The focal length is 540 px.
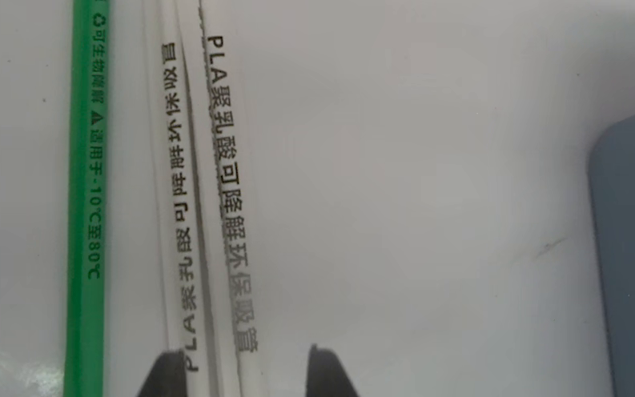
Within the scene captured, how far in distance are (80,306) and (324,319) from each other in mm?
73

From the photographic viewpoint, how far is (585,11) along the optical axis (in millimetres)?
209

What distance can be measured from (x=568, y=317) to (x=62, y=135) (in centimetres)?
17.4

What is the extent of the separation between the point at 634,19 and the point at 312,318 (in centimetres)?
16.2

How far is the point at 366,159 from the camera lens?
0.184 m

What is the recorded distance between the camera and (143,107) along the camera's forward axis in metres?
0.162

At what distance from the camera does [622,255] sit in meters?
0.191

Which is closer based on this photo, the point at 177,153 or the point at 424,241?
the point at 177,153

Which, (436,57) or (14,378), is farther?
(436,57)

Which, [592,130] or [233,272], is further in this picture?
[592,130]

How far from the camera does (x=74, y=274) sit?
157mm

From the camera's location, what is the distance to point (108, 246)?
0.160m

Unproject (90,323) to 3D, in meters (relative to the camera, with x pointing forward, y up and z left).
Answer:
(0.157, -0.033, 0.066)

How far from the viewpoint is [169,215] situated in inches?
6.43

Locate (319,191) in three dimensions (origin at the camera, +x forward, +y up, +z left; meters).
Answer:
(0.179, 0.003, 0.000)

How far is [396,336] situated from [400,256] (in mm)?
23

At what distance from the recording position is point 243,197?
0.562 feet
